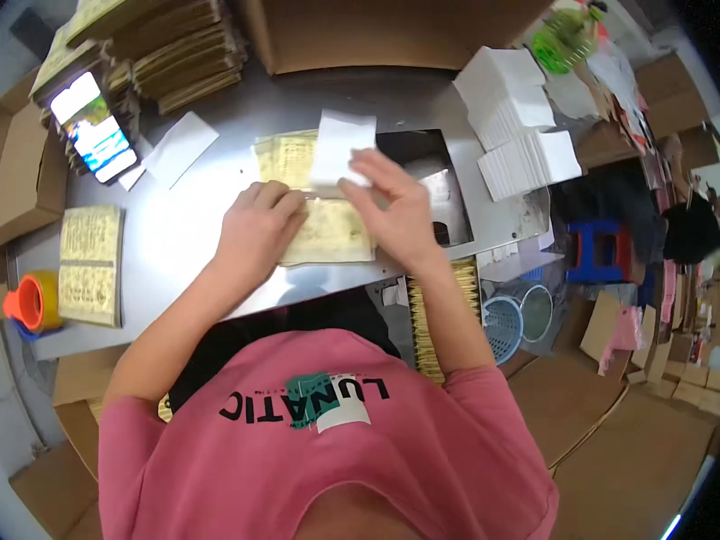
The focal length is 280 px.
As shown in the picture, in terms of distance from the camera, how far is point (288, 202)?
275 mm

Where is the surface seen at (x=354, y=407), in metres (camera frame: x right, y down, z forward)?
(-0.003, 0.129, 0.238)

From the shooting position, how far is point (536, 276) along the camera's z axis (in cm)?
107.4

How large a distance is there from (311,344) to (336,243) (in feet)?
0.465

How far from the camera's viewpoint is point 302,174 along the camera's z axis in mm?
307

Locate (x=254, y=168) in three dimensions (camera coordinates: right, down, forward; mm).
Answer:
(-129, -126, 308)

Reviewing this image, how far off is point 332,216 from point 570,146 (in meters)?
0.363

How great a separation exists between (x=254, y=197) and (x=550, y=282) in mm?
1629

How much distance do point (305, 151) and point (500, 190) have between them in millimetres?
278

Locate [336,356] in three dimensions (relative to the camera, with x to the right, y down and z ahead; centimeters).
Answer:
(-2.8, 10.8, 33.5)

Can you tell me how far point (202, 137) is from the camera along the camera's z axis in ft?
0.949

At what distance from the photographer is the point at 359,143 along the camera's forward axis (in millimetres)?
307

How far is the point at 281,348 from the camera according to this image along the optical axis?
347 mm

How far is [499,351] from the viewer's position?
1.006m

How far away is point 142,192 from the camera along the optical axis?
0.270 metres

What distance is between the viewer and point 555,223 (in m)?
1.266
